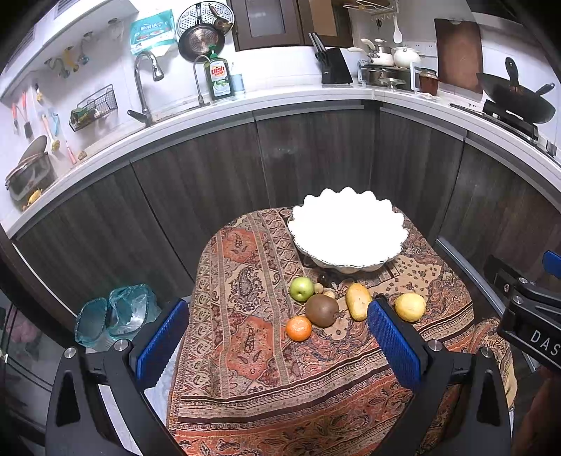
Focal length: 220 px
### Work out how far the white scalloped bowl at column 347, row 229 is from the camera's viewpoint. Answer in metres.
It's 0.549m away.

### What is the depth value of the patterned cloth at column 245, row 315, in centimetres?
That's 40.7cm.

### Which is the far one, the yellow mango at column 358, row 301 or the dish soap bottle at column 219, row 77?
The dish soap bottle sits farther back.

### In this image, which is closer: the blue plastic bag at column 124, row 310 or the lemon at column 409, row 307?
The closer one is the lemon.

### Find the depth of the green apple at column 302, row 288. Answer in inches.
The camera is 15.7in from the green apple at column 302, row 288.

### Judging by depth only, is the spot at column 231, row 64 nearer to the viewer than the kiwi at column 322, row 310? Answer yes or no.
No

